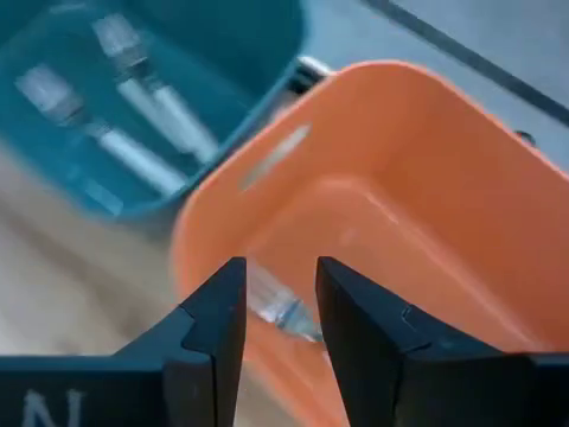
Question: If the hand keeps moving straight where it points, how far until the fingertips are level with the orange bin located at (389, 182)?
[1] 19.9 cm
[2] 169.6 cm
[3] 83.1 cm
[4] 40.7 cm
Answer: [1] 19.9 cm

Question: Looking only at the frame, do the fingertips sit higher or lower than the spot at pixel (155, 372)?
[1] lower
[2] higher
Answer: [2] higher

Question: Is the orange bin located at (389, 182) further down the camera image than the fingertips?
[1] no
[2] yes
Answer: [1] no

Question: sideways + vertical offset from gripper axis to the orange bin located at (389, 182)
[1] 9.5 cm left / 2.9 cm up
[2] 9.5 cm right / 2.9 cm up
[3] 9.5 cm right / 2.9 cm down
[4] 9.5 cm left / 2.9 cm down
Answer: [3] 9.5 cm right / 2.9 cm down

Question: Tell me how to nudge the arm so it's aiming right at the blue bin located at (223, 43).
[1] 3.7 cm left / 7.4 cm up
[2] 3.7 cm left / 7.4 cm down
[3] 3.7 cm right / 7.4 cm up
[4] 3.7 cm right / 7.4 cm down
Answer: [1] 3.7 cm left / 7.4 cm up

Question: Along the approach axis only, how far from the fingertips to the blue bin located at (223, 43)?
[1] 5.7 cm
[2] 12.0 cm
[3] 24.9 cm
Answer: [3] 24.9 cm

